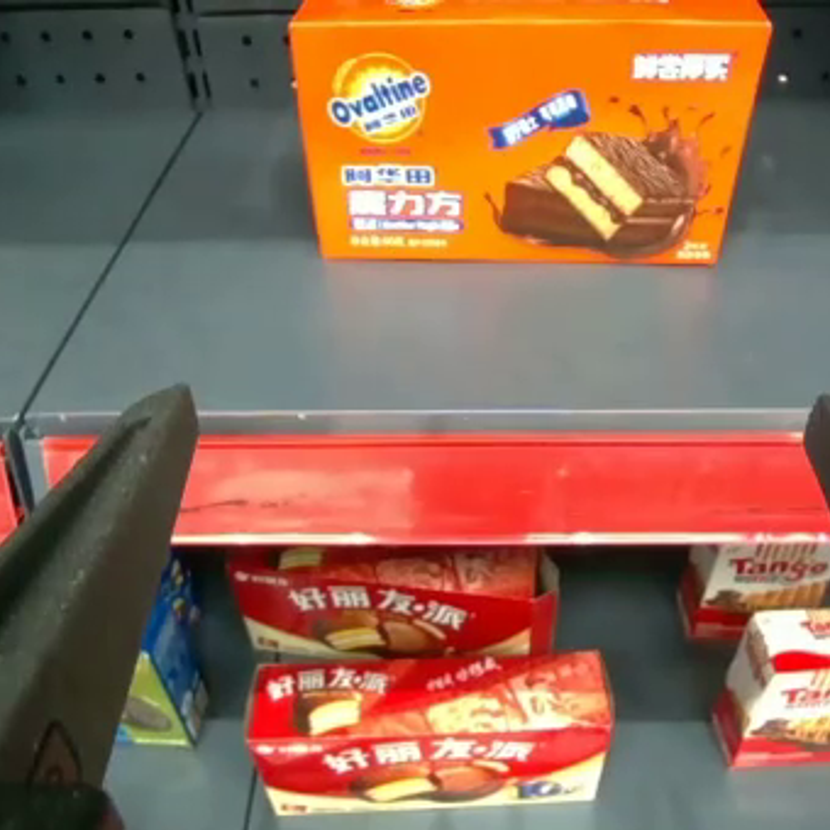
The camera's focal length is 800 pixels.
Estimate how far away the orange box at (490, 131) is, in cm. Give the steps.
Actual size ≈ 18.4 cm
Endpoints: (303, 131), (745, 131)
Size in the image = 745 - 303 = 442 px
Distance from the camera = focal length × actual size / size in the image = 800 × 18.4 / 442 = 33.3 cm
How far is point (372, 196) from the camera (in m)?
0.354
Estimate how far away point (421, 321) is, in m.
0.331
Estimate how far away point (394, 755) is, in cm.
51.1
